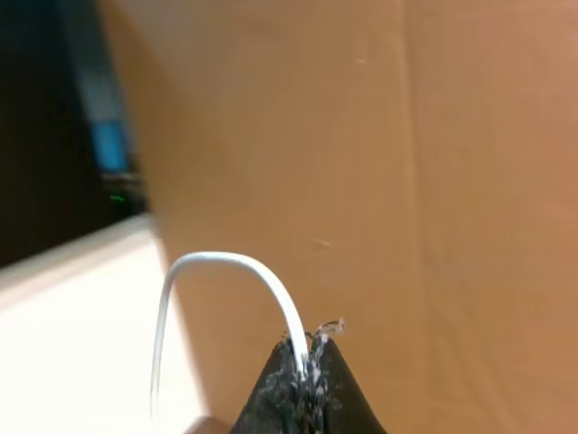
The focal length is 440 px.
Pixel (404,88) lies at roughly 42.4cm from the camera.
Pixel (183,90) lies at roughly 56.1cm from the camera.
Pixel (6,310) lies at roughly 51.0cm from the camera.
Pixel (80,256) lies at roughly 59.6cm from the camera.
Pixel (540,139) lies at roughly 38.1cm from the camera.
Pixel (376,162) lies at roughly 46.5cm from the camera.
